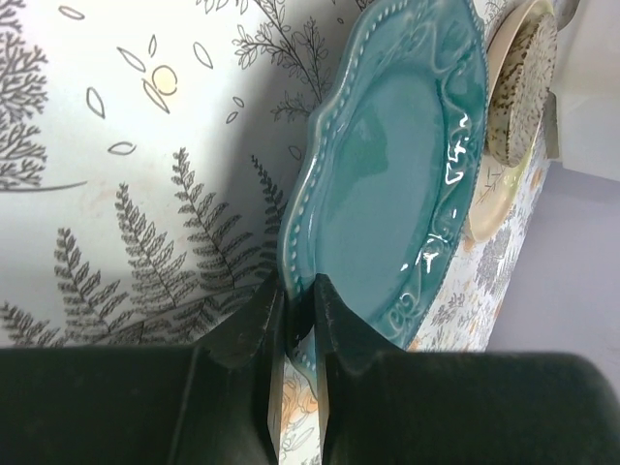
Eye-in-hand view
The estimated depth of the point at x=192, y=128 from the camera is 11 centimeters.
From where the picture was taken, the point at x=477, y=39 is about 18 centimeters away.
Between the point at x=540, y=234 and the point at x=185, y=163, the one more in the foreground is the point at x=185, y=163.
